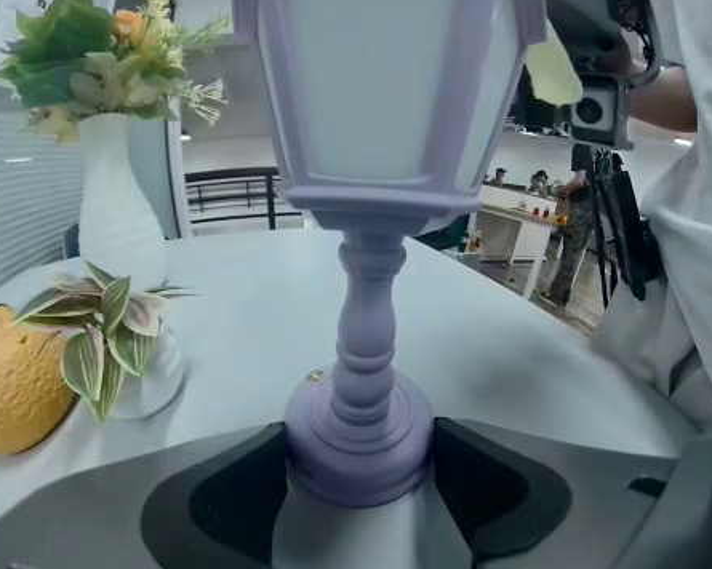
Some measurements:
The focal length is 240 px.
Which of these two is further from the camera: the spot at pixel 399,312, the spot at pixel 301,411?
The spot at pixel 399,312.

Work out how far the spot at pixel 175,152 is from the camera's viewpoint. Report lengths in cm.
Approx. 146.1 cm.

How much further away from here is the spot at pixel 556,422 than the spot at pixel 389,310? Report lengths in cm.
Approx. 2.5 cm.

Please determine how far apart the spot at pixel 399,312 and the spot at pixel 175,152 are. Report lengths in cm.
Approx. 213.1 cm.

